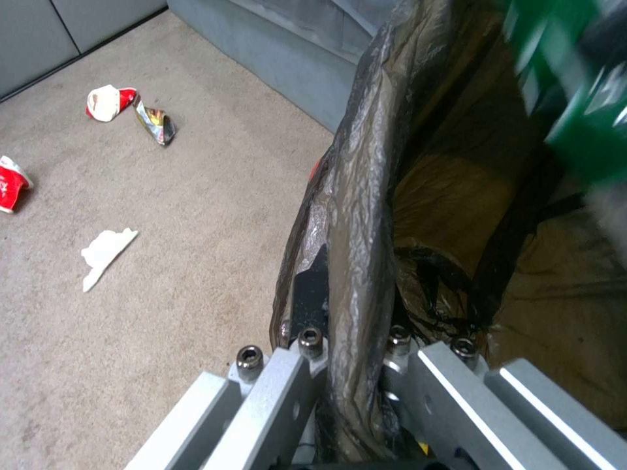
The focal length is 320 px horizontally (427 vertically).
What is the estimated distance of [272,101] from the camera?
0.924 meters

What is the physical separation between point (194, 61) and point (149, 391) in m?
0.898

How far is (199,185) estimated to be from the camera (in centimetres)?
78.2

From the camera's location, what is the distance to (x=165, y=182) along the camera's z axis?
80.6cm

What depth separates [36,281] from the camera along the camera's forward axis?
691mm

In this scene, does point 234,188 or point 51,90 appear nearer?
point 234,188

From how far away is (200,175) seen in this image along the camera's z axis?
0.802m

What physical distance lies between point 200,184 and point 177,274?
0.203 metres

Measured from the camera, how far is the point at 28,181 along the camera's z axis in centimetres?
83.8

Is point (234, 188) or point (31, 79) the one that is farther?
point (31, 79)

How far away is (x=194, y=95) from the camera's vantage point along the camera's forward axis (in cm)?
100.1

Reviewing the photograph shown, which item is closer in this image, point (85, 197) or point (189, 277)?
point (189, 277)

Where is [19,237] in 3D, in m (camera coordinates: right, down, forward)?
(-0.713, -0.001, 0.768)

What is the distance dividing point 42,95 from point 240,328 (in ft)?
3.737

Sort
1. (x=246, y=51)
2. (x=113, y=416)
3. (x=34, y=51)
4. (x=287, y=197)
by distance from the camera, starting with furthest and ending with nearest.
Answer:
1. (x=34, y=51)
2. (x=246, y=51)
3. (x=287, y=197)
4. (x=113, y=416)

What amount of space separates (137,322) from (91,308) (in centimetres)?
11.4

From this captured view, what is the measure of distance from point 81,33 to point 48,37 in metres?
0.112

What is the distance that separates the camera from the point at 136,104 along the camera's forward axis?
1.001 meters

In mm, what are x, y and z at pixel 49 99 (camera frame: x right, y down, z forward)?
(-930, -369, 1115)

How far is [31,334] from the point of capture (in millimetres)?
624

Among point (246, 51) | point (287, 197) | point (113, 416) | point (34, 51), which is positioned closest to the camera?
point (113, 416)

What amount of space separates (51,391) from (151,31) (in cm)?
115.2

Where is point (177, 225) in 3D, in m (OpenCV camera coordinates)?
(-0.306, -0.022, 0.724)
